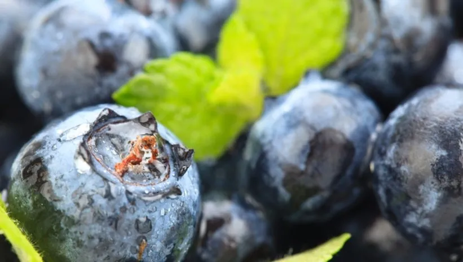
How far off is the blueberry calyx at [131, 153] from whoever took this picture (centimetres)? 6.1 centimetres.
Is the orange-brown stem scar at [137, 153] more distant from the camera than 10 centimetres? No.
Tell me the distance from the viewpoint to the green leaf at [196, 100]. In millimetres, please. 80 millimetres.
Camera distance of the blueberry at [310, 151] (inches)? 2.9 inches.
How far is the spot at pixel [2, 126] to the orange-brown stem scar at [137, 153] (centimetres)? 3.7 centimetres.
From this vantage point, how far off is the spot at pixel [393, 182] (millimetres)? 68 millimetres.
